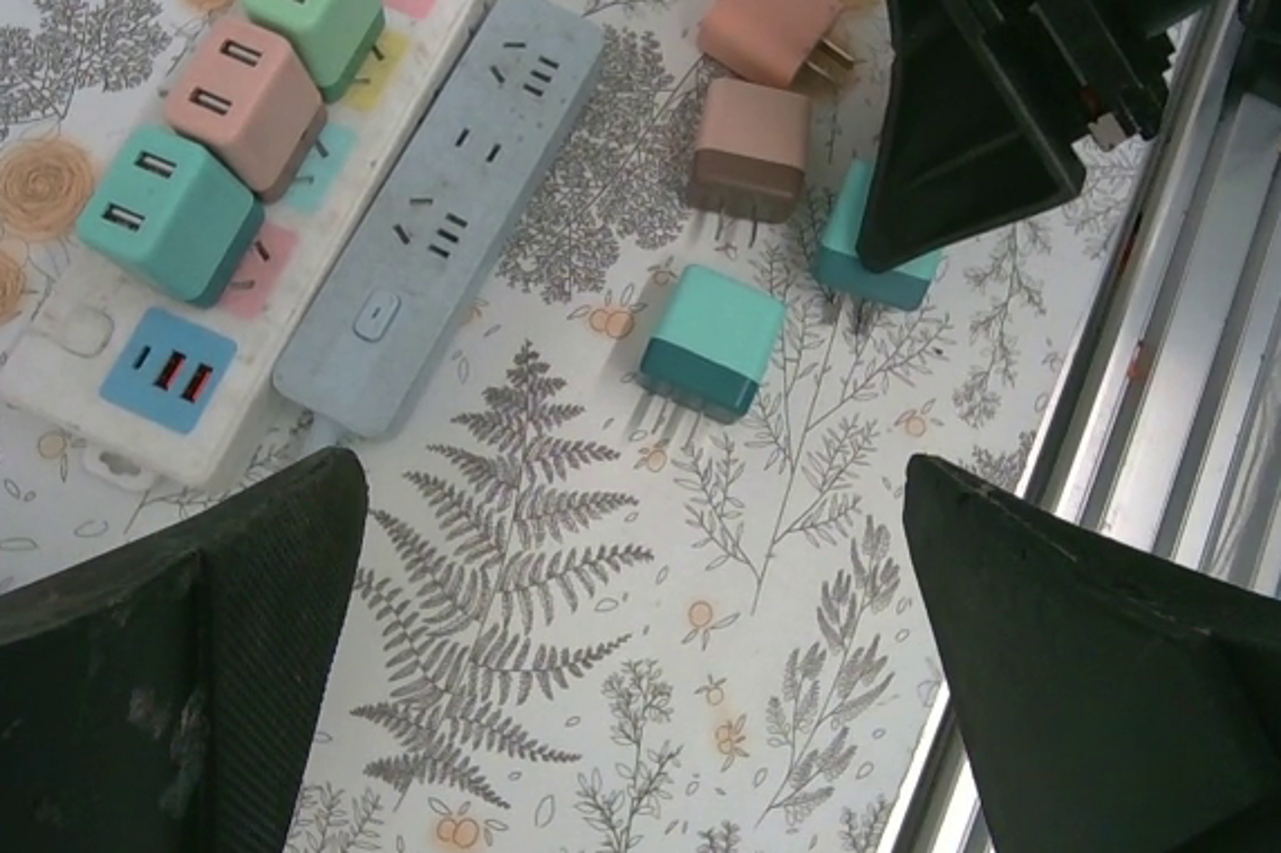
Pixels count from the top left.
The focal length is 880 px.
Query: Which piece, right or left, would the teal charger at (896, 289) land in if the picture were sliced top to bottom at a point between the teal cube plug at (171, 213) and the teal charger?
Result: right
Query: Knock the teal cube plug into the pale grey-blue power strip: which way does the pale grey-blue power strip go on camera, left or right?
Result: right
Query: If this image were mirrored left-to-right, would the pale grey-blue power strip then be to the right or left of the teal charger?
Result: right
